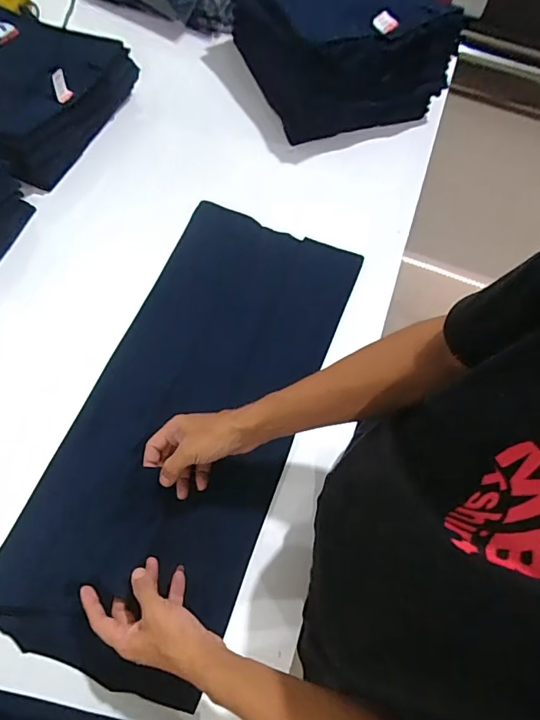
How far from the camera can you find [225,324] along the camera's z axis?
2.510 feet

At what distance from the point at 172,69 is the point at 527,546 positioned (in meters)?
1.055

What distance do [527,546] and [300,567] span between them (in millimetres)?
350

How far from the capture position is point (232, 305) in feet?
2.535

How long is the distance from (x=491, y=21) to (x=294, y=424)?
2.363m

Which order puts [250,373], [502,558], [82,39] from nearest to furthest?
1. [502,558]
2. [250,373]
3. [82,39]

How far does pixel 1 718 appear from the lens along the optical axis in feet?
1.406

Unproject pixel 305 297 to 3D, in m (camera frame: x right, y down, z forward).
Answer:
(0.052, -0.095, 0.781)

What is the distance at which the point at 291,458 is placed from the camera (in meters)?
0.646

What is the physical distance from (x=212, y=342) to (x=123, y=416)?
18.5 centimetres

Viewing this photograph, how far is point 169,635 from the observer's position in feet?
1.422

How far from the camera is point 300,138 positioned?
37.35 inches

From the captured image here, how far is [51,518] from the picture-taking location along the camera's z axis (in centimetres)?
57.1

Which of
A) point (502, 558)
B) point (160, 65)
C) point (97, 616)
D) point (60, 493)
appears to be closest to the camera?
point (502, 558)

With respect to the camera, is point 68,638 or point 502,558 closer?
point 502,558

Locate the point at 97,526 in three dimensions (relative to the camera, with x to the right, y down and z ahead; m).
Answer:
(-0.227, 0.220, 0.585)

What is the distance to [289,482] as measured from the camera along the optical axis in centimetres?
71.2

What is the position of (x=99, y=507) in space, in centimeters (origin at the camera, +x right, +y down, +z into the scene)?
(-23.0, 20.1, 60.2)

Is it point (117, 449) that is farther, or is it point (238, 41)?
point (238, 41)

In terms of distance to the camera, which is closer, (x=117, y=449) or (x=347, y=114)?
(x=117, y=449)

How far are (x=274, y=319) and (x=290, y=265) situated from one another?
0.093 meters

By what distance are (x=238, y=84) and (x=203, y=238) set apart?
16.17 inches

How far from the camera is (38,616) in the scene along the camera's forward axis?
497 millimetres
